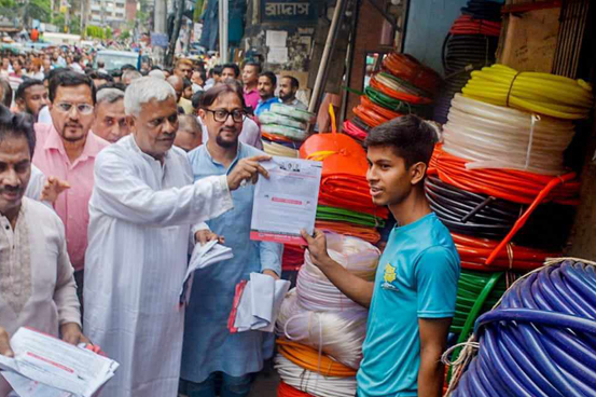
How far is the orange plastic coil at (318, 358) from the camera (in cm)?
298.4
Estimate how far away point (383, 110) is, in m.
3.941
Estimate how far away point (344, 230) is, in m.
3.195
